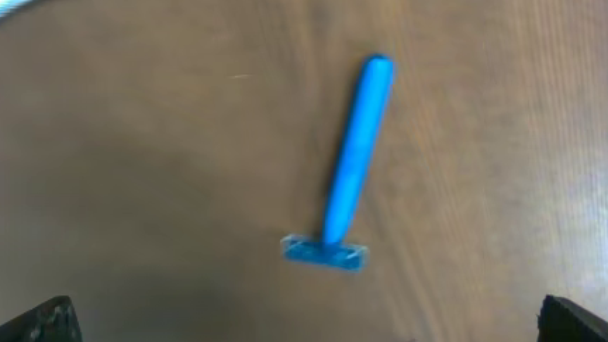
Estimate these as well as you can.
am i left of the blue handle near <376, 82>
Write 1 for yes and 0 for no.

1

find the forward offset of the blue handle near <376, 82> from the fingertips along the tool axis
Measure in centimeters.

about 11.7 centimeters

